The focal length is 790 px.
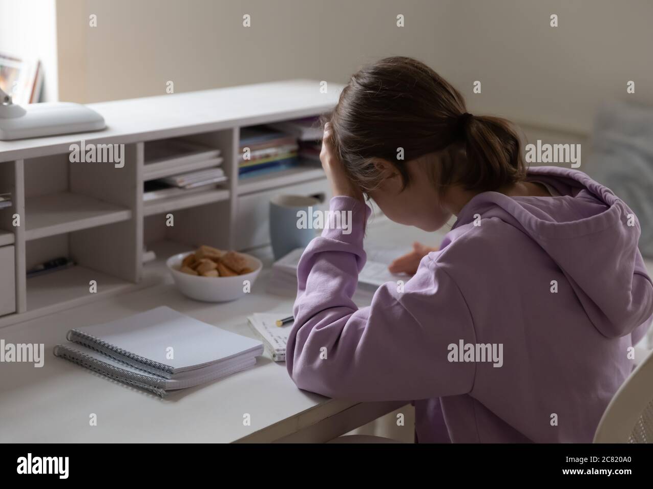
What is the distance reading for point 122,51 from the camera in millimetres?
2871

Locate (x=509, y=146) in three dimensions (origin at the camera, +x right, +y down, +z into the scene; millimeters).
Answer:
(259, -140, 1115)

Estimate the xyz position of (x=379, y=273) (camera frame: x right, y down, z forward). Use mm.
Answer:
(109, 60, 1627)

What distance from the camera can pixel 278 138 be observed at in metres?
1.87

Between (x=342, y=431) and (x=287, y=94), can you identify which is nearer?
(x=342, y=431)

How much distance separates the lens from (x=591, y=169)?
2.24 metres

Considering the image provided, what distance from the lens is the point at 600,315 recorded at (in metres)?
1.04

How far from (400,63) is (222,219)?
2.44ft

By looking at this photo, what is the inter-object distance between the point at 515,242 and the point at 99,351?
0.66 meters

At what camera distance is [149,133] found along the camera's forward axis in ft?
4.87

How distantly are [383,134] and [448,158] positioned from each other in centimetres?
10

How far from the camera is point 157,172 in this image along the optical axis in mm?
1569

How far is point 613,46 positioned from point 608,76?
0.09 m

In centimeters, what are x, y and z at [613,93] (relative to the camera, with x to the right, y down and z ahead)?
(87, -46, 239)

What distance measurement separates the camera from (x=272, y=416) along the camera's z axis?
107 cm

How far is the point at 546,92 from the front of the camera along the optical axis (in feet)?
8.37

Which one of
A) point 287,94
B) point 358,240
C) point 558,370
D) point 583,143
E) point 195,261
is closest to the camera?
point 558,370

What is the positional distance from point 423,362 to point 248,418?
0.82 ft

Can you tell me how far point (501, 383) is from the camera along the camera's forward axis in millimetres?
1019

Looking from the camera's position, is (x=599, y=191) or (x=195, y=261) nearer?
(x=599, y=191)

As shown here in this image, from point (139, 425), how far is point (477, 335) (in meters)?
0.46

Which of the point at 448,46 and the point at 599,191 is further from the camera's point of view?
the point at 448,46

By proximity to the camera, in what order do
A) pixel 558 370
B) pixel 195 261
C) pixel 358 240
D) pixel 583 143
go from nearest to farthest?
pixel 558 370 < pixel 358 240 < pixel 195 261 < pixel 583 143
